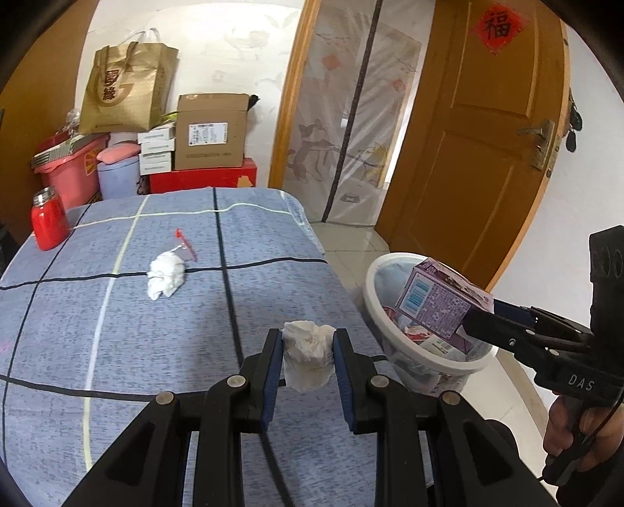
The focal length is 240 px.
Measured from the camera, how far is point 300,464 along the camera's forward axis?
0.440 ft

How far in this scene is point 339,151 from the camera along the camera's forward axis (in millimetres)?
1255

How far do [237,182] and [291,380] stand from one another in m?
0.808

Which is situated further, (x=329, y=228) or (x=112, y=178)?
(x=329, y=228)

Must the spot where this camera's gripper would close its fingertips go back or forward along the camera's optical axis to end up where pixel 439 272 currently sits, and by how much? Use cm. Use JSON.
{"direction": "forward", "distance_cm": 3.2}

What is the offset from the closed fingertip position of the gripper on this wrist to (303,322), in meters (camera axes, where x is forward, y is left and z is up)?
(-0.005, 0.003, 0.008)

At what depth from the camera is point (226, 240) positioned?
33.8 cm

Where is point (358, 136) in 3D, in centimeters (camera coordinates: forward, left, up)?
(121.2, -28.9, 79.3)

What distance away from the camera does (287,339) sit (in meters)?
0.116

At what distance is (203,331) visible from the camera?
0.213m

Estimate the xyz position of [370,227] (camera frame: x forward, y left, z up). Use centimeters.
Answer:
(166.8, -43.9, 32.5)

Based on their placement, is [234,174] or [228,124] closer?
[228,124]

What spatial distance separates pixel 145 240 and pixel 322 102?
116.6 centimetres

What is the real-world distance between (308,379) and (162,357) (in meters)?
0.149

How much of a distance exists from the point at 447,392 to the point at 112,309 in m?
0.298

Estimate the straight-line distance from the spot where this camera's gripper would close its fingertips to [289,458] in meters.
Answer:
0.102

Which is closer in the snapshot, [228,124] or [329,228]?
[228,124]

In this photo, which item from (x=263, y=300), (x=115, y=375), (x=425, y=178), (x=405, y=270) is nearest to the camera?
(x=115, y=375)

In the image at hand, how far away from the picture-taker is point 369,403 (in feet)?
0.232

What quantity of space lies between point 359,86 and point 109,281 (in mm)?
1398

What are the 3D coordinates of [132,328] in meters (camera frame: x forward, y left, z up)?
(0.191, 0.181, -0.057)

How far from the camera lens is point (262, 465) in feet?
0.423

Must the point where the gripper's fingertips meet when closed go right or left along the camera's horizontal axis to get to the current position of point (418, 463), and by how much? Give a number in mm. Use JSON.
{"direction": "right", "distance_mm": 27}

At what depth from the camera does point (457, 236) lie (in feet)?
2.762

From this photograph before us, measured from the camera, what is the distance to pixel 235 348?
0.208 m

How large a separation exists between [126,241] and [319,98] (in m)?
1.174

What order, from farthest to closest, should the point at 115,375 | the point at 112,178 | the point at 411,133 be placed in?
the point at 411,133, the point at 112,178, the point at 115,375
